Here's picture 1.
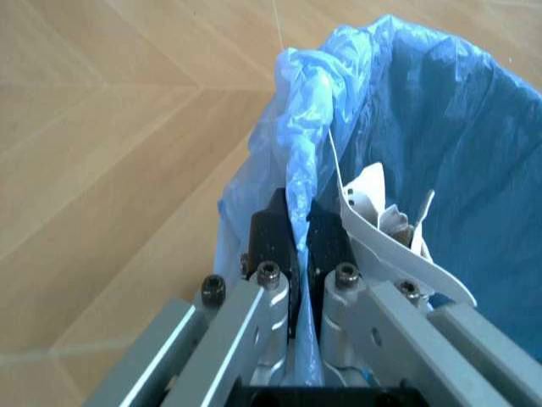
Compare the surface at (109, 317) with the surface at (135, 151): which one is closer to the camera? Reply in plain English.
Should be the surface at (109, 317).

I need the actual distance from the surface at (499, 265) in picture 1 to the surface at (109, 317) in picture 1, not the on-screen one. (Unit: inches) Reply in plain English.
About 19 inches.

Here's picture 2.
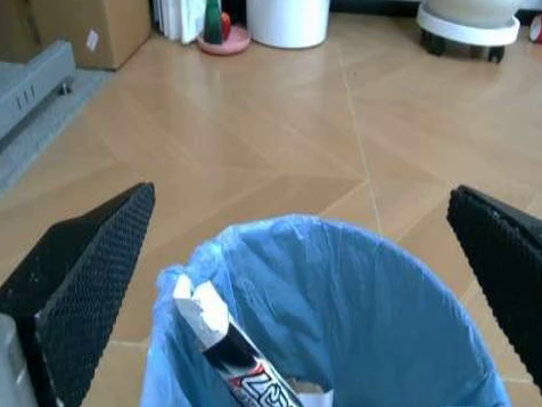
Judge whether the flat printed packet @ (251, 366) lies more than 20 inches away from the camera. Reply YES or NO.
NO.

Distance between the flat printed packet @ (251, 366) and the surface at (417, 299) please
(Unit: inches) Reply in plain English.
Roughly 6 inches.

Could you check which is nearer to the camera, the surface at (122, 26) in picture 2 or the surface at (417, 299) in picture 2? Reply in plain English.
The surface at (417, 299) in picture 2.

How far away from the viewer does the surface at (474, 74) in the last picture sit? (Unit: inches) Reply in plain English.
Looks like 55 inches.

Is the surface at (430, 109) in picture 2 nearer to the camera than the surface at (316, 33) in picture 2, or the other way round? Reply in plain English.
Going with the surface at (430, 109) in picture 2.

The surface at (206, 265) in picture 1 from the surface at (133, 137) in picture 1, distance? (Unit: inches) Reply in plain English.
Roughly 10 inches.

